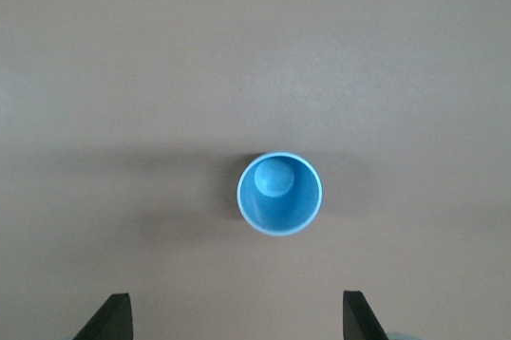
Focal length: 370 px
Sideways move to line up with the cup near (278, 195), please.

3 cm to the right.

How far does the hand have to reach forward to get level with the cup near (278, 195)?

Approx. 28 cm.

